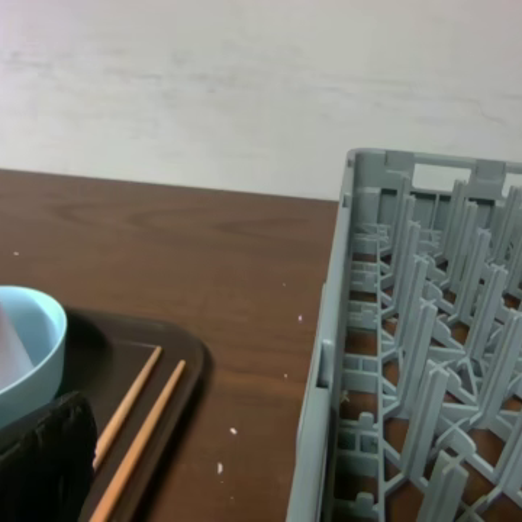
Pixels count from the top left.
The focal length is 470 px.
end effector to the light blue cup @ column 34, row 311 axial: 200 mm.
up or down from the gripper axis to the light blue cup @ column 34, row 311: Down.
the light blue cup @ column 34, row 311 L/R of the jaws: Left.
